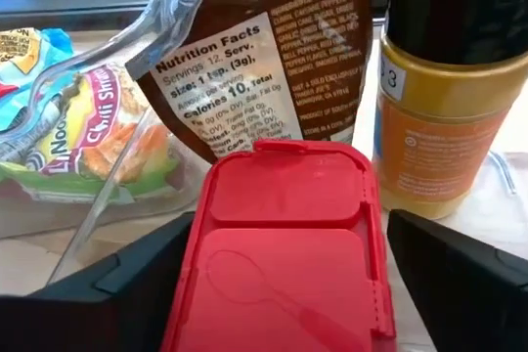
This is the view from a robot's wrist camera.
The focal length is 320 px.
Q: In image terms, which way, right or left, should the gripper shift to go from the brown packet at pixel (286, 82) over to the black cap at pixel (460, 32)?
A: Right
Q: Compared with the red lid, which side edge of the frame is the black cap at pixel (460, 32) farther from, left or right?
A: Left
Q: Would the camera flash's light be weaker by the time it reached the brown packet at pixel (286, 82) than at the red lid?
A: Yes
